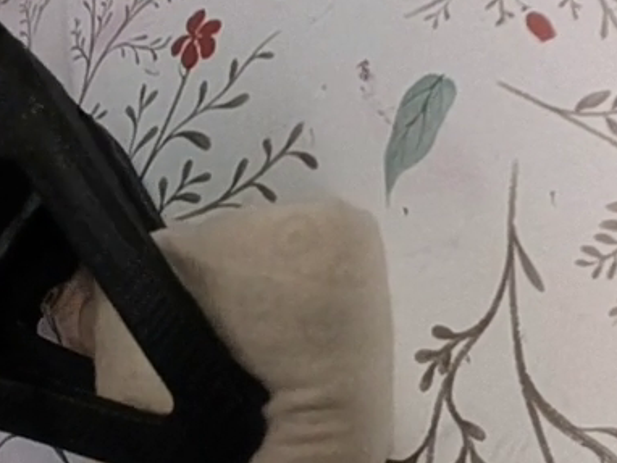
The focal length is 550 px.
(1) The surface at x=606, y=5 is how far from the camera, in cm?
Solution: 10.6cm
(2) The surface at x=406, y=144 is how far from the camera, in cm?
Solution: 12.1cm
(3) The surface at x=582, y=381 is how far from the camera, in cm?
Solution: 9.6cm
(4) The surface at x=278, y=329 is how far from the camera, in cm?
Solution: 9.1cm
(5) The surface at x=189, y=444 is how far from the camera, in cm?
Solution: 8.3cm
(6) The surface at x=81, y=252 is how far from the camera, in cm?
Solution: 8.0cm
